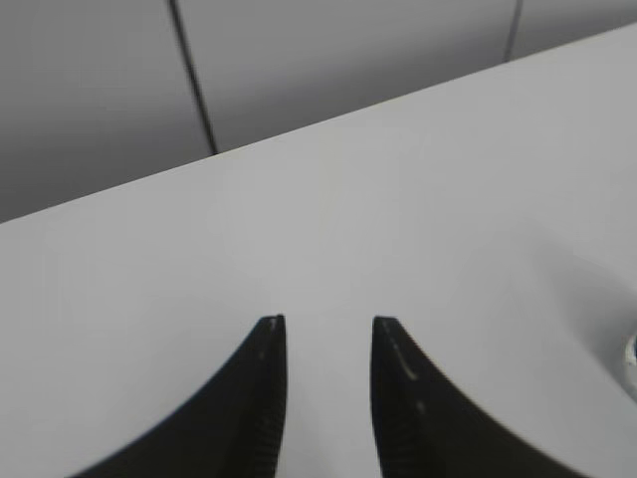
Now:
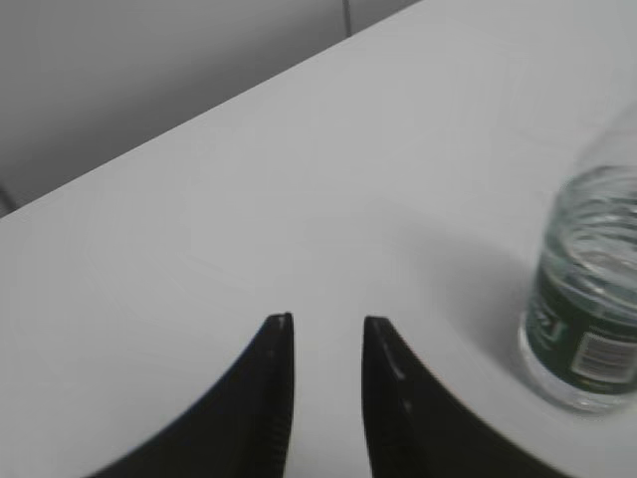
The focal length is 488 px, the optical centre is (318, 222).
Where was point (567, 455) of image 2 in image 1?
out of view
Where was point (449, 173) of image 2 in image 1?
[584, 208]
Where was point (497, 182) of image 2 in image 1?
[624, 225]
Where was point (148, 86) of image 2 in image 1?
[335, 72]
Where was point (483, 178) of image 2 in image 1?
[613, 219]
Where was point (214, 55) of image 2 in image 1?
[392, 55]
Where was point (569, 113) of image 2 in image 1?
out of view
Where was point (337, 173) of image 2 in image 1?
[487, 185]
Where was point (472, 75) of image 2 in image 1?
[619, 124]
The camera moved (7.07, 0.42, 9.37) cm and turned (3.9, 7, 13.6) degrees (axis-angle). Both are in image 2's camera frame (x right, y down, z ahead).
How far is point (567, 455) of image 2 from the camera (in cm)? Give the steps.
Match in image 1: out of view, so can't triangulate
Depth ≈ 19.6 cm
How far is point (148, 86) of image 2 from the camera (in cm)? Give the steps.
Match in image 1: (335, 72)
Lens distortion: small
Without the rotation = (335, 72) rotated by (-3.9, -7, -13.6) degrees = (244, 114)
Shift in x = 244 - 148 = 96 px
Pixels from centre = 244 - 318 = -74 px
Depth = (focal length × move right - pixels from centre × move ahead) / shift = (488 × 7.07 - (-74) × 9.37) / 96 = (3450.16 - (-693.38)) / 96 = 4143.54 / 96 = 43.2 cm
